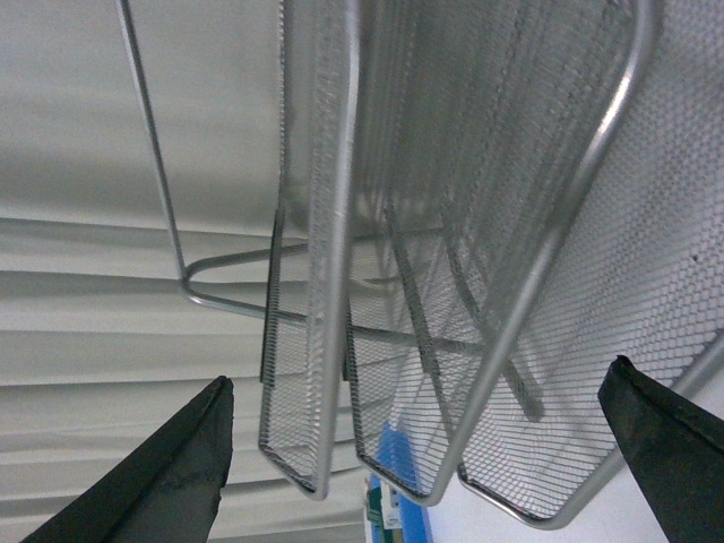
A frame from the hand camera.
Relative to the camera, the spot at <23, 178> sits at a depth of 41.6 cm.
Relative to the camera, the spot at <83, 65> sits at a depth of 37.1 cm.
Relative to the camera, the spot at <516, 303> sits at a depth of 14.5 cm.
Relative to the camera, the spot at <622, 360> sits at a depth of 9.7 cm.
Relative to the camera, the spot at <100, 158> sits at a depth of 42.0 cm.
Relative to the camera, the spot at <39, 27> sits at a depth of 35.2 cm.
